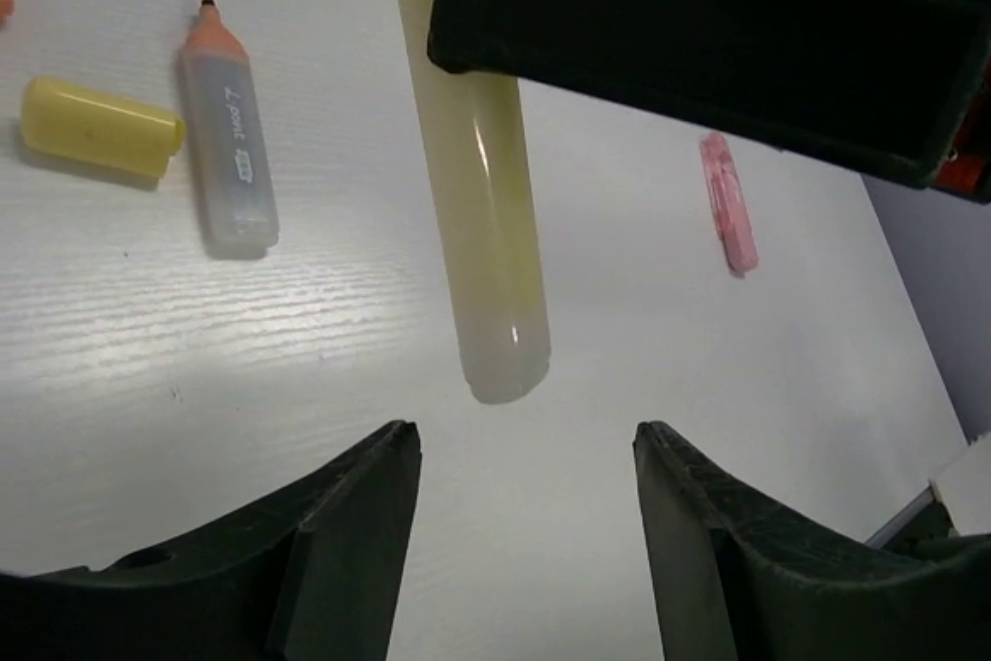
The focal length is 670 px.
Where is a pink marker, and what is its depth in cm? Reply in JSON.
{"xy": [723, 183], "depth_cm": 47.5}
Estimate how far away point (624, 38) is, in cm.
10.1
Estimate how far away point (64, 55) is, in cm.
22.4
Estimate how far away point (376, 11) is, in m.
0.32
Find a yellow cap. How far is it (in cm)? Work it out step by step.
Pixel: (81, 123)
Endpoints: (91, 163), (109, 96)
Span in the image = sqrt((109 - 91)^2 + (163 - 96)^2) = 69 px
True span ≈ 2.2 cm
Distance = focal length * true span / span in the image = 670 * 2.2 / 69 = 21.4 cm
